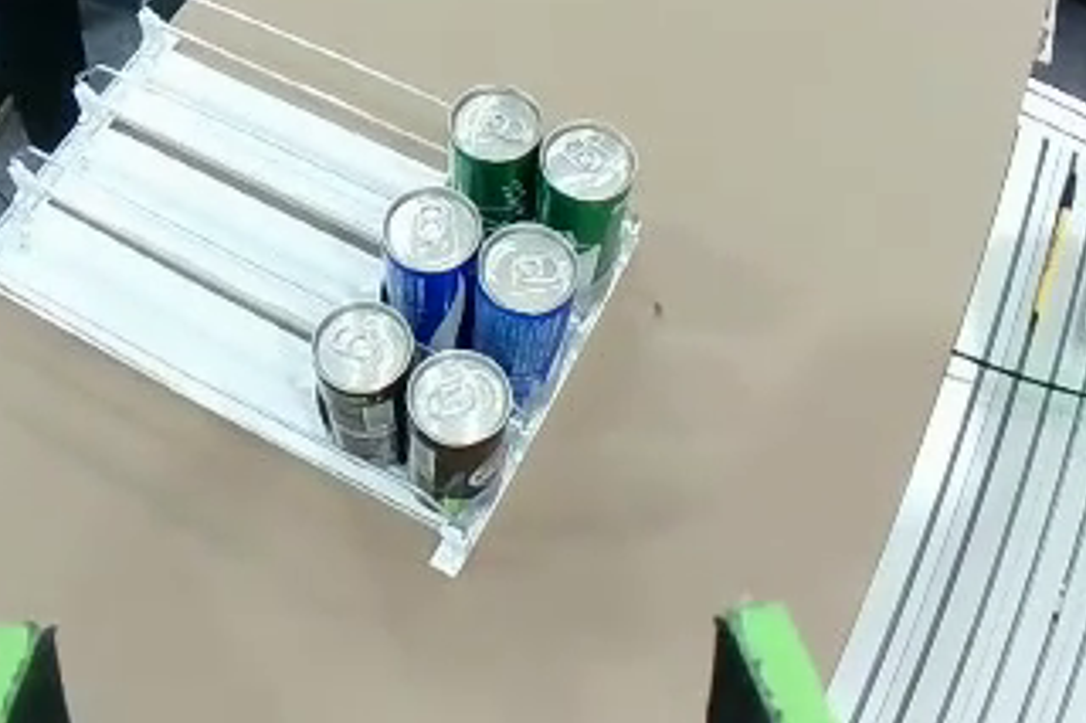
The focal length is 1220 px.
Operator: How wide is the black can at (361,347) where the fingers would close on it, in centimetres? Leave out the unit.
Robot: 4.4
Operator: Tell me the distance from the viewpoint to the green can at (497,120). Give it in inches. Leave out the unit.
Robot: 25.8
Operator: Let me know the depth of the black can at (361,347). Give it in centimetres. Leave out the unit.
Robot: 61.0
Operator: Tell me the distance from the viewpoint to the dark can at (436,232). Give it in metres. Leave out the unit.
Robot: 0.624
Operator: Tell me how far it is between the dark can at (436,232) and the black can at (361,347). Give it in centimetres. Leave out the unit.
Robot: 7.1
